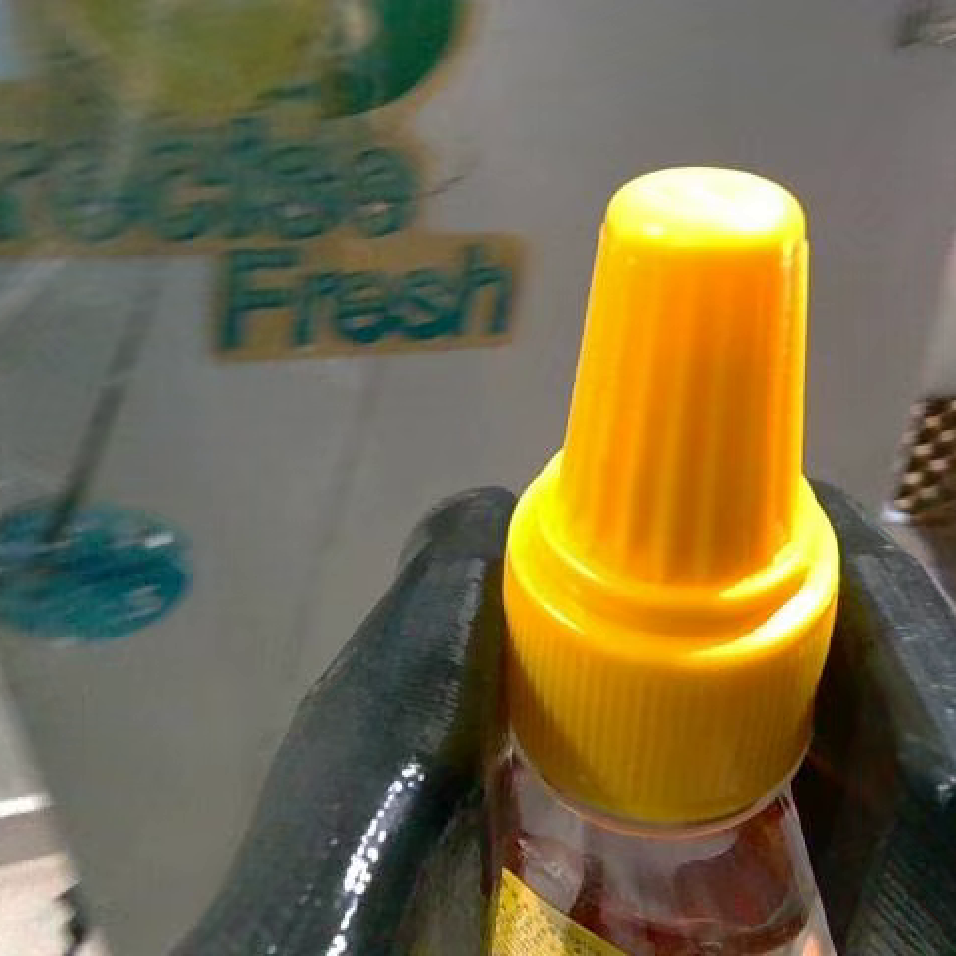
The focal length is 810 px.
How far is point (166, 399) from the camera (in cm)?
27.9
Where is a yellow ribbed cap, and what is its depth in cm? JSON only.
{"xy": [672, 498], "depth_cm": 5.8}
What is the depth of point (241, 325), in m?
0.275
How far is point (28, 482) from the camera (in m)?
0.278
